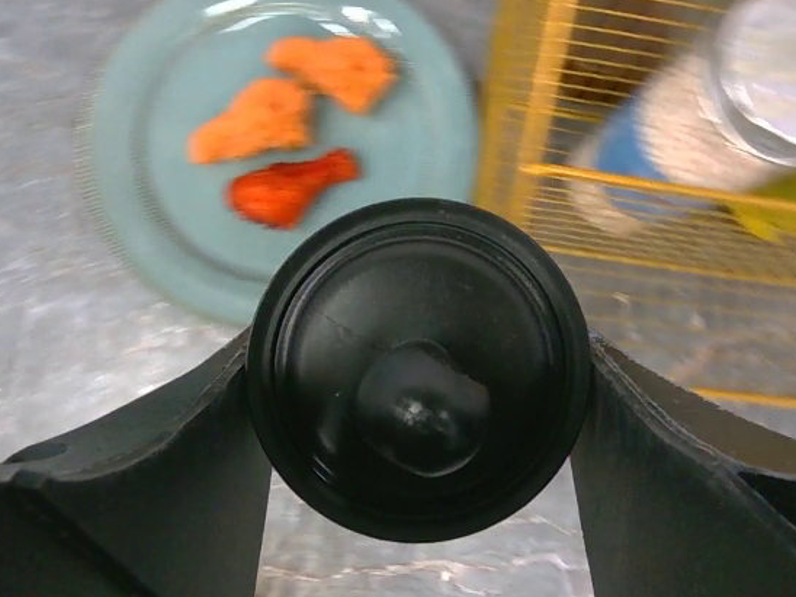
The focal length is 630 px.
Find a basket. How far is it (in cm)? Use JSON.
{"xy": [767, 323], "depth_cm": 38.0}
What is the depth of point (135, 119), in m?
0.35
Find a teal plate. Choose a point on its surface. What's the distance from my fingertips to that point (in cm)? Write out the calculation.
Where the fingertips would meet: at (422, 331), depth ≈ 14.9 cm
Teal plate: at (185, 61), depth ≈ 36.3 cm
Forward = object depth − fingertip depth = 36.3 − 14.9 = 21.4 cm
Right of the fingertips ≈ -14.0 cm
Down from the fingertips ≈ -13.1 cm
Distance = √(forward² + right² + down²) = √(21.4² + (-14.0)² + (-13.1)²) = 28.7 cm
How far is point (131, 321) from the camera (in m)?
0.35
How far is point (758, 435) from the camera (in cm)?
8.0
